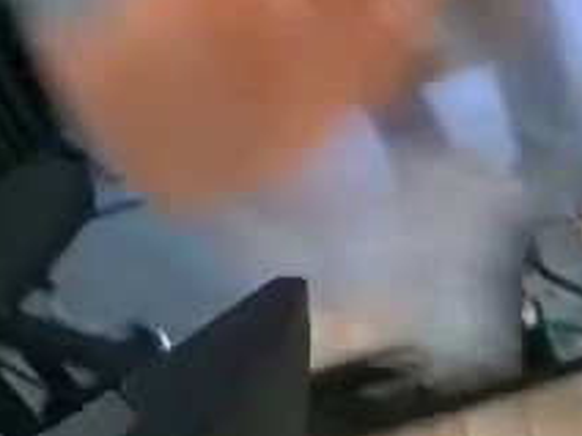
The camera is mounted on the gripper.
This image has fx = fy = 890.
Kindly provide the distance between the point at (361, 401) and the point at (539, 385). Answer in centimeters. Tell me briefly.
roughly 13.3 centimeters
Now find how far the point at (536, 382) is from the point at (517, 426). Answer in centimeters. Tell me briefly.
~3.8 centimeters
What's the distance from my viewpoint to the point at (517, 426)? Answer in centimeters. Tell me briefly.
Close to 61.2 centimeters.
